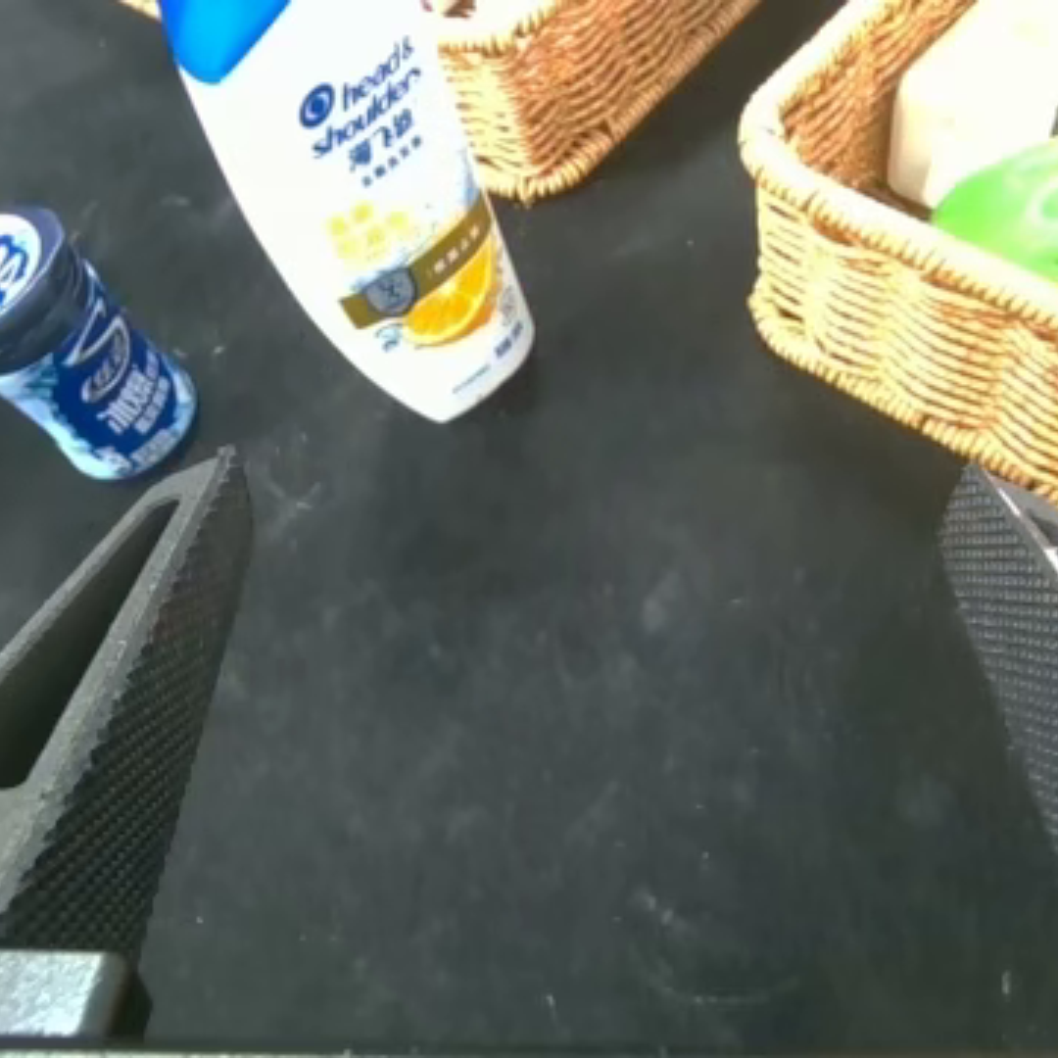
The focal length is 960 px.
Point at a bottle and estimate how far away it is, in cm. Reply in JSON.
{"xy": [312, 72], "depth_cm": 20.2}
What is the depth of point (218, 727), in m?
0.271
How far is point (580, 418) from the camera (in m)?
0.290
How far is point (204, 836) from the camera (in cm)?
26.0
